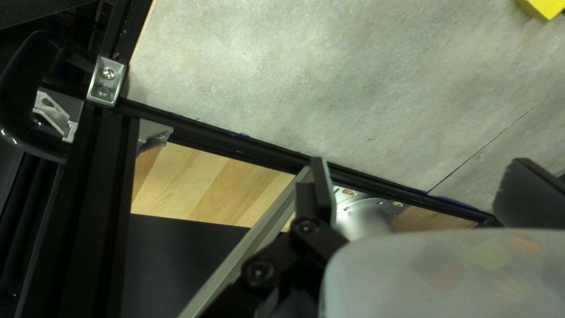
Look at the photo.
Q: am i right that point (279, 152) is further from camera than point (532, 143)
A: nope
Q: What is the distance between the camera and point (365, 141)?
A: 38.5 centimeters
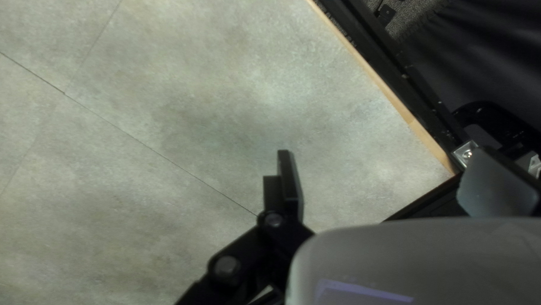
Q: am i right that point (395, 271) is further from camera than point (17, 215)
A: nope
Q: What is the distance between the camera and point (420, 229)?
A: 8.0 centimeters
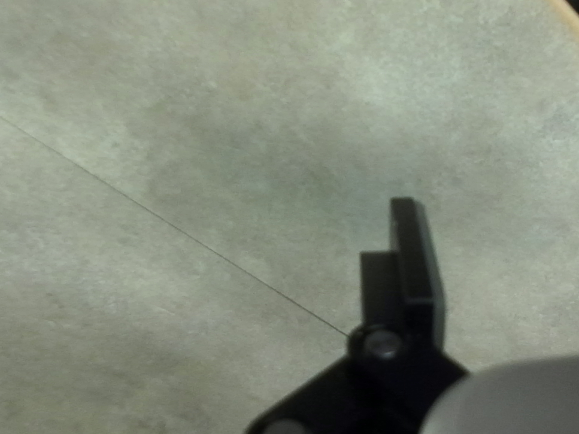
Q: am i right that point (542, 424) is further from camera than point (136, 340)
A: nope
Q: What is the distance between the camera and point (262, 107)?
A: 24.2 centimeters
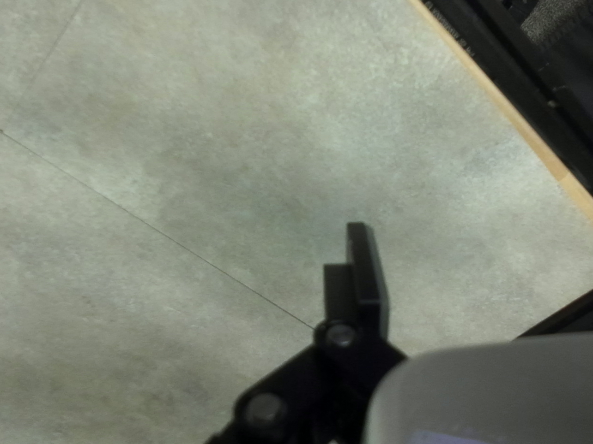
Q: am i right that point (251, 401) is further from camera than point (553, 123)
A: nope
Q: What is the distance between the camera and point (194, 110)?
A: 23.1 centimeters
